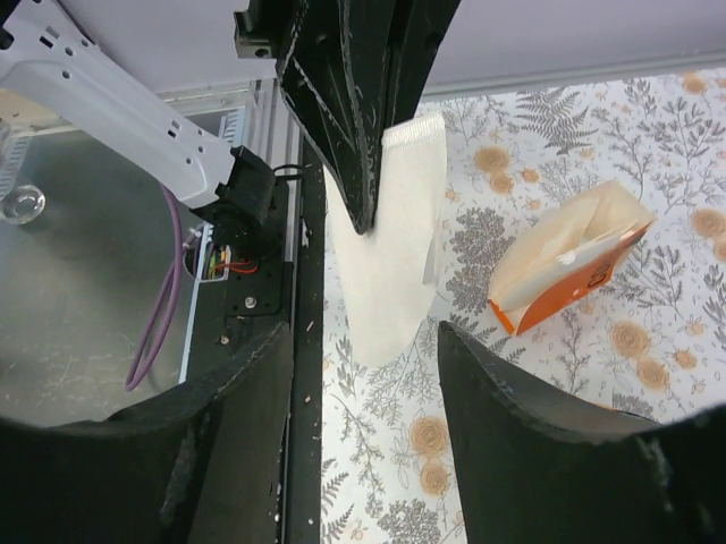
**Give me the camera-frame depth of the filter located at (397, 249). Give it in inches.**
Estimated at 7.2 in.

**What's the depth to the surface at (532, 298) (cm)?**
Its depth is about 44.9 cm.

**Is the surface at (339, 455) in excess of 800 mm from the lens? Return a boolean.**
False

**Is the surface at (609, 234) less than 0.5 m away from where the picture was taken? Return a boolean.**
True

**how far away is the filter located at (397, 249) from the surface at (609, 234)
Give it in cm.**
Around 31.5 cm, point to point.

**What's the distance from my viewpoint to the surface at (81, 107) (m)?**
That's 0.349 m.

